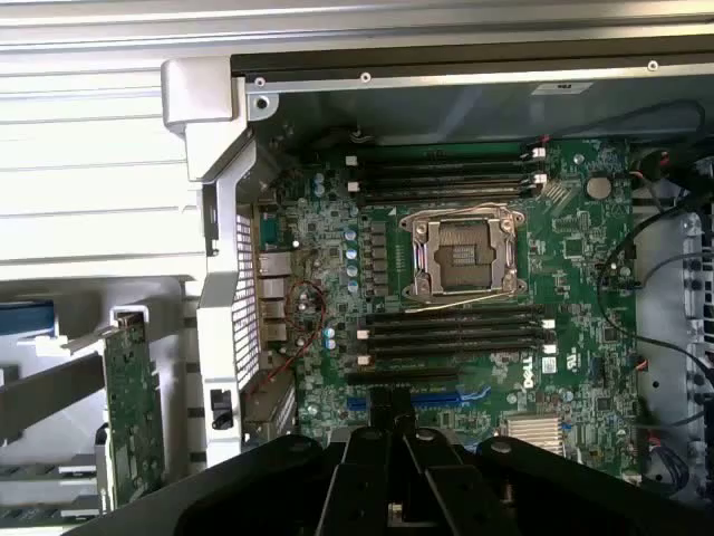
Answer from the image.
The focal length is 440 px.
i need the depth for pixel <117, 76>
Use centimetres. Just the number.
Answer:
36.8
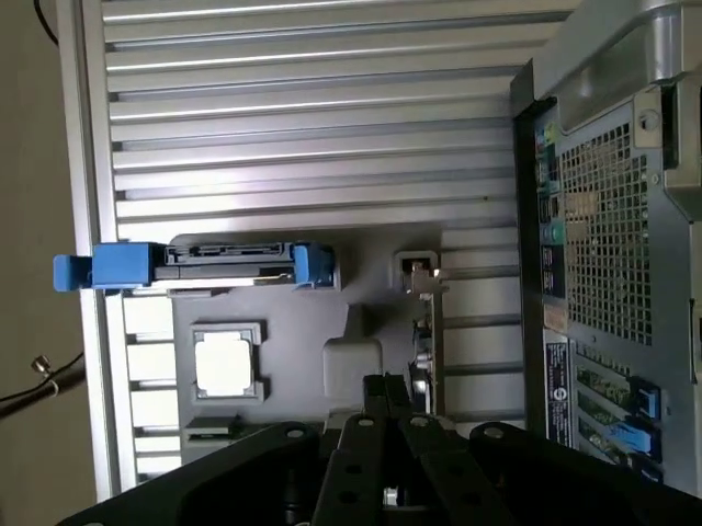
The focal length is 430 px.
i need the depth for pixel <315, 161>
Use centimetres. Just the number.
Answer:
34.8
